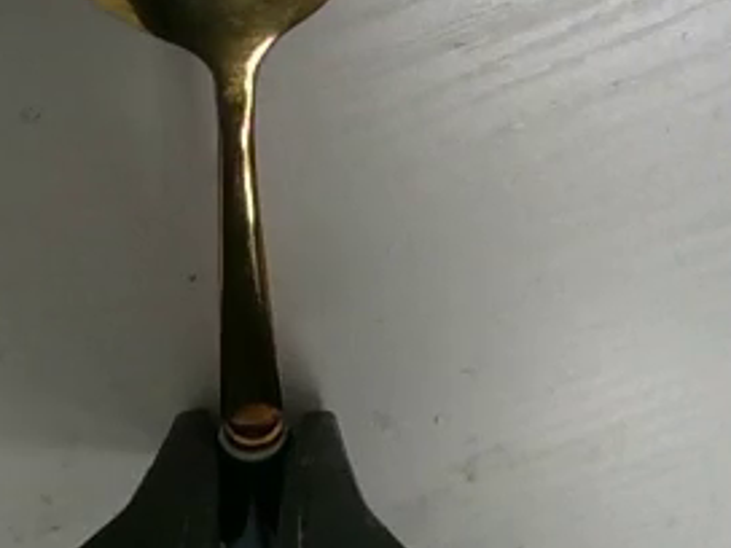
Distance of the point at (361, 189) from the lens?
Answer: roughly 12.8 cm
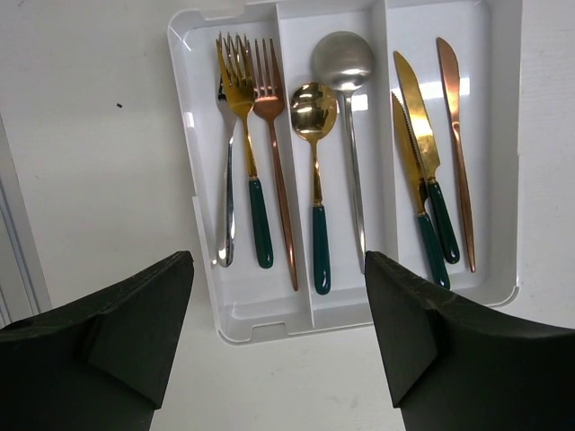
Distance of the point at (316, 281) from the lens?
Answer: roughly 32.4 cm
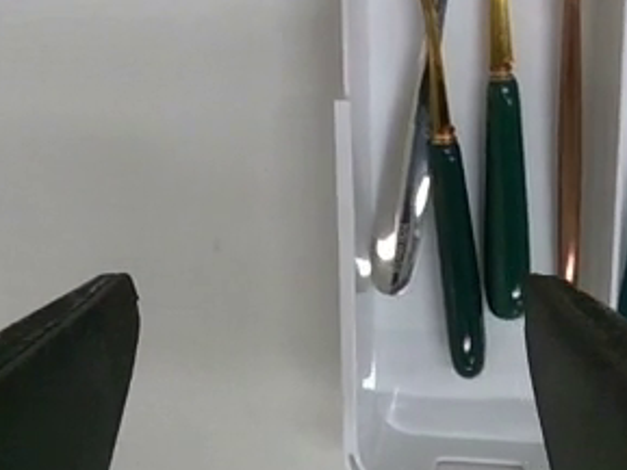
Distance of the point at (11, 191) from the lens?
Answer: roughly 32.8 cm
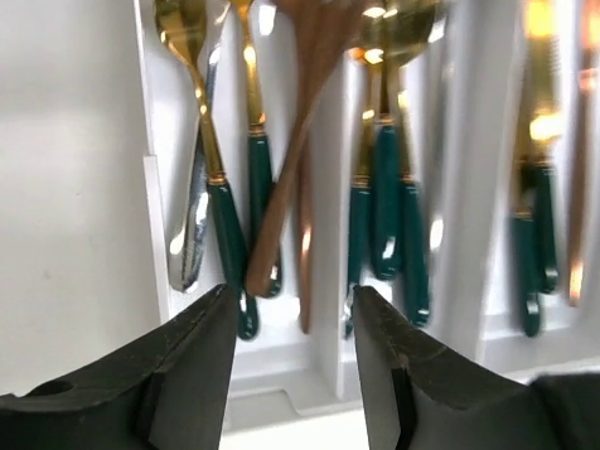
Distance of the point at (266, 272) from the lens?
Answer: roughly 23.2 cm
